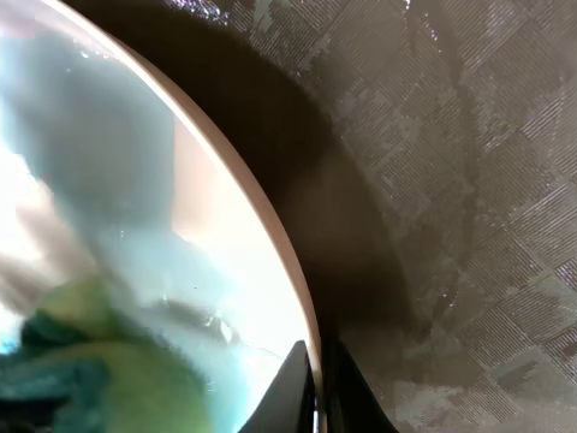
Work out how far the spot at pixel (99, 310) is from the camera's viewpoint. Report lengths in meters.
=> I'd say 0.125 meters.
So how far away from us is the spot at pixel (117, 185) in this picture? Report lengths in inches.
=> Roughly 4.2 inches.
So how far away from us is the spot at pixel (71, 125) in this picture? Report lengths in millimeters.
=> Maybe 106 millimeters.
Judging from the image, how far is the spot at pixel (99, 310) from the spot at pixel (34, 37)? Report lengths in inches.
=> roughly 3.0 inches
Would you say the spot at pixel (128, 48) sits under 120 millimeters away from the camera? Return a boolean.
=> true
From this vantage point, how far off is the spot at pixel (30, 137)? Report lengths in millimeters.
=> I'd estimate 113 millimeters.
